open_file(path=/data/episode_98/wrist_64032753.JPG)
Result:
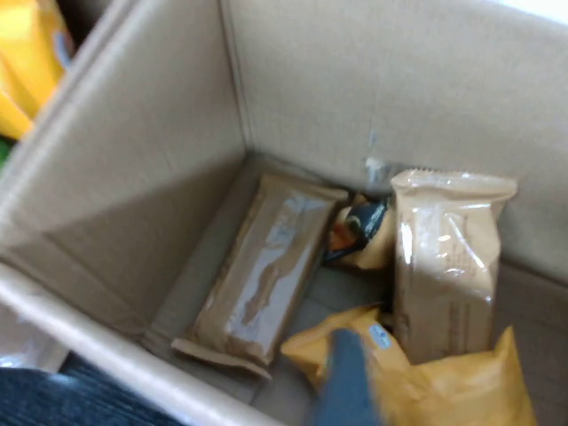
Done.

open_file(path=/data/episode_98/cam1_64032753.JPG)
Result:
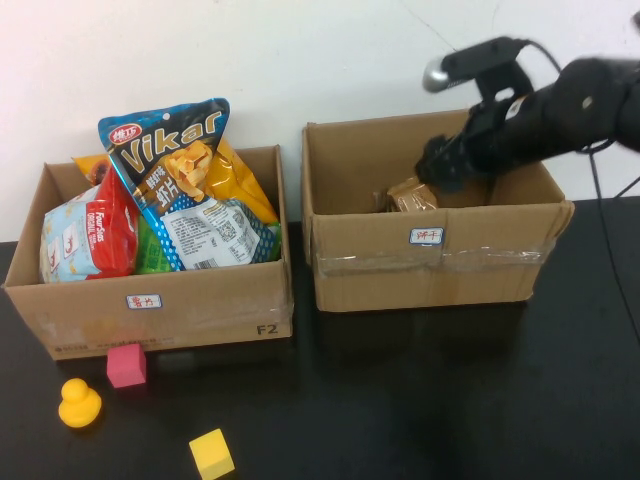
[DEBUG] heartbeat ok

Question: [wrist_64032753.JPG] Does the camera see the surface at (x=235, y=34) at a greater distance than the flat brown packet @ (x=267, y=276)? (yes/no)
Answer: No.

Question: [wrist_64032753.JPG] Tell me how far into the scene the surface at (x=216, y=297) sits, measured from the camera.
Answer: Approximately 34.7 cm.

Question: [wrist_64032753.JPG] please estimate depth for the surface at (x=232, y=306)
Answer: Approximately 34.3 cm.

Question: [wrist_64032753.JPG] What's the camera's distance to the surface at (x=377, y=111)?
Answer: Approximately 29.0 cm.

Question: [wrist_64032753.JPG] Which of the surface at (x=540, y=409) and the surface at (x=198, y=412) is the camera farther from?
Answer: The surface at (x=540, y=409).

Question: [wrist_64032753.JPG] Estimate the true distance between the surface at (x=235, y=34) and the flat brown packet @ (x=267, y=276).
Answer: Approximately 15.0 cm.

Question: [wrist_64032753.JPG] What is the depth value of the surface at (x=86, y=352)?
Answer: Approximately 17.3 cm.

